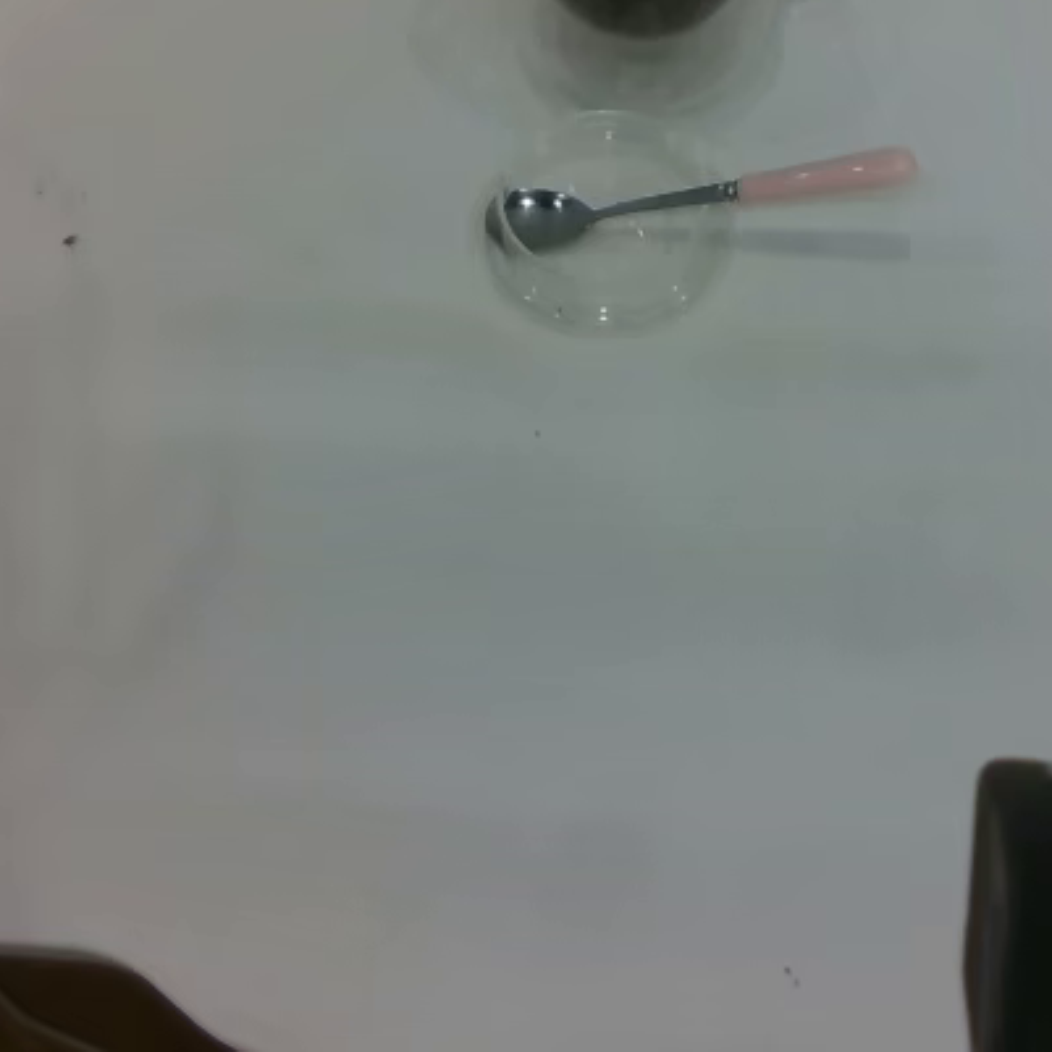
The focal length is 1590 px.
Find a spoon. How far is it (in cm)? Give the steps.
Pixel: (544, 219)
Edges: (485, 224), (908, 179)
Size in pixels = sqrt((908 - 485)^2 + (224 - 179)^2) = 425 px
Real size: about 14.9 cm
Distance = focal length * real size / size in pixels = 1590 * 14.9 / 425 = 55.7 cm
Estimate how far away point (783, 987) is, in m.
0.44
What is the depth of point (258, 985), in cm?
44.6
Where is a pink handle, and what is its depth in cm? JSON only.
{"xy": [864, 171], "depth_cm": 52.4}
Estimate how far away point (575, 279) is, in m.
0.56
